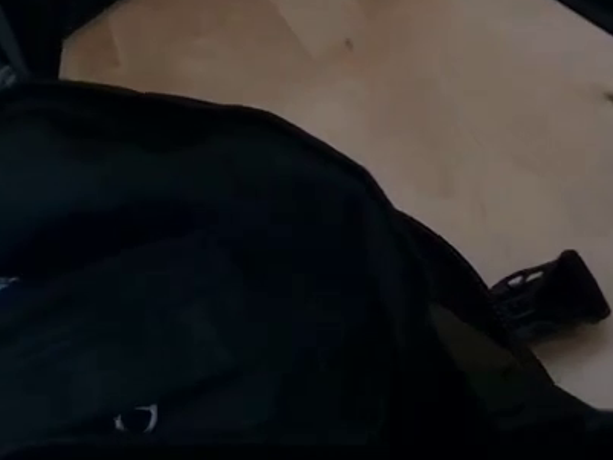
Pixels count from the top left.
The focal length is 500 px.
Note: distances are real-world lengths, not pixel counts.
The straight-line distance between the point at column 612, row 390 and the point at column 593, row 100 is 5.1 in.
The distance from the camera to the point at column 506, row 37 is 10.0 in.
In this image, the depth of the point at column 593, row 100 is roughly 8.4 in.
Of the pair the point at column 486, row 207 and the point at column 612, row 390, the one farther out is the point at column 486, row 207.
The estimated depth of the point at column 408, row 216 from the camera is 8.9 in.
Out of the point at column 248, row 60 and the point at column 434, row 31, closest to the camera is the point at column 434, row 31.
